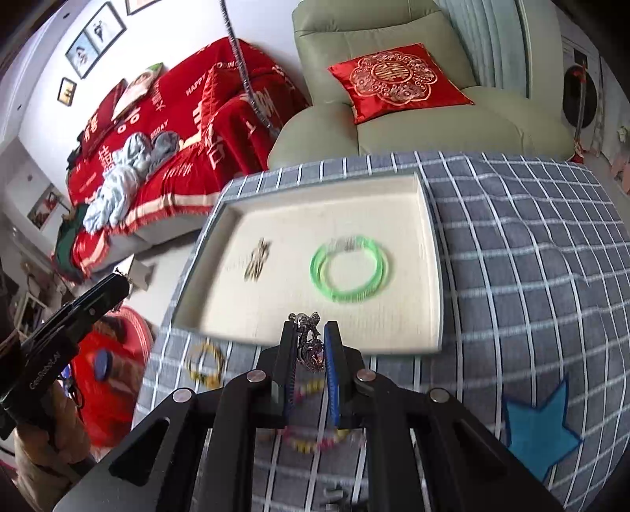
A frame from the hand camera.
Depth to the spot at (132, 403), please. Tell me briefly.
Roughly 44.9 centimeters.

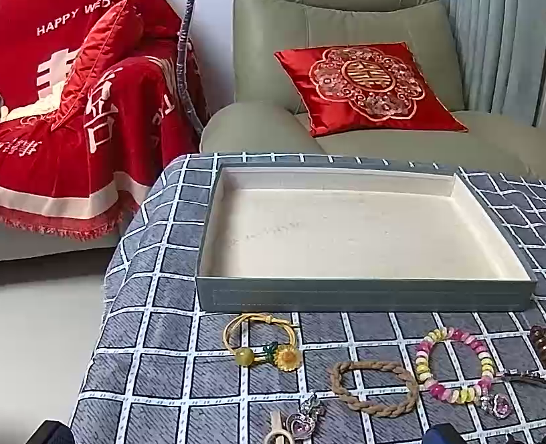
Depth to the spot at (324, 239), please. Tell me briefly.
Roughly 40.0 centimeters.

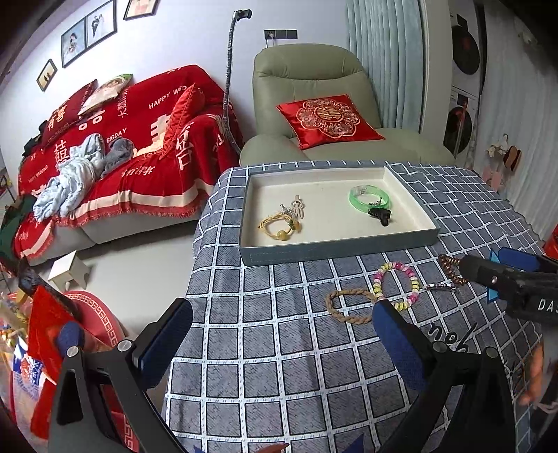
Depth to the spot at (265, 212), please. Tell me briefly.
Roughly 36.6 centimeters.

